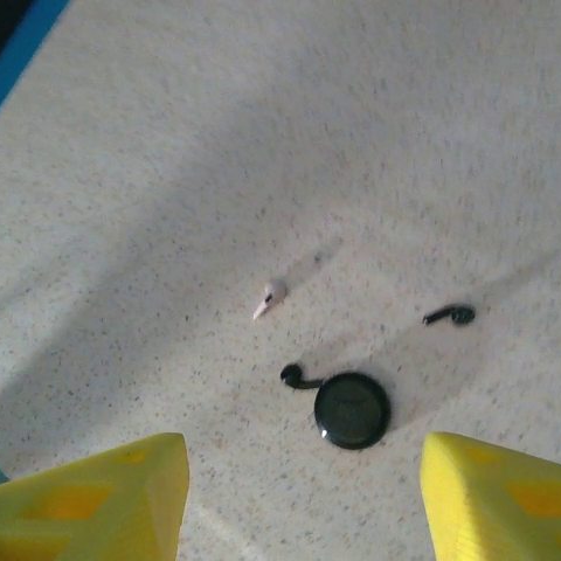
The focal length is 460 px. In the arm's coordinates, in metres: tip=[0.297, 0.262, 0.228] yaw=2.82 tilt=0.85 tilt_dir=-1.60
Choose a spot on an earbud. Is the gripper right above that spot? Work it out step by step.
Earbud: at (462, 314)
Going straight down, the gripper lands at: (411, 451)
Gap right in the image: about 0.040 m
Gap up in the image: about 0.081 m
Image right, in the arm's axes = (cos(yaw), sin(yaw)) = (cos(2.82), sin(2.82)) = (-0.949, 0.316)
Image up, in the arm's axes = (-sin(yaw), cos(yaw)) = (-0.316, -0.949)
Move = gap right * image right + gap up * image up = 0.040 * (-0.949, 0.316) + 0.081 * (-0.316, -0.949) = (-0.064, -0.064) m
Target = tip + move = (0.297, 0.262) + (-0.064, -0.064) = (0.233, 0.198) m
Distance to move = sqrt((-0.064)^2 + (-0.064)^2) = 0.091 m
Lined up (within 0.02 m)? 0.091 >= 0.02, so no
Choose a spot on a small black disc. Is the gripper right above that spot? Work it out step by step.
Small black disc: at (353, 403)
Going straight down, the gripper lands at: (411, 451)
Gap right in the image: about -0.031 m
Gap up in the image: about 0.029 m
Image right, in the arm's axes = (cos(yaw), sin(yaw)) = (cos(2.82), sin(2.82)) = (-0.949, 0.316)
Image up, in the arm's axes = (-sin(yaw), cos(yaw)) = (-0.316, -0.949)
Move = gap right * image right + gap up * image up = -0.031 * (-0.949, 0.316) + 0.029 * (-0.316, -0.949) = (0.020, -0.037) m
Target = tip + move = (0.297, 0.262) + (0.020, -0.037) = (0.317, 0.225) m
Distance to move = sqrt(0.020^2 + (-0.037)^2) = 0.042 m
Lined up (within 0.02 m)? 0.042 >= 0.02, so no
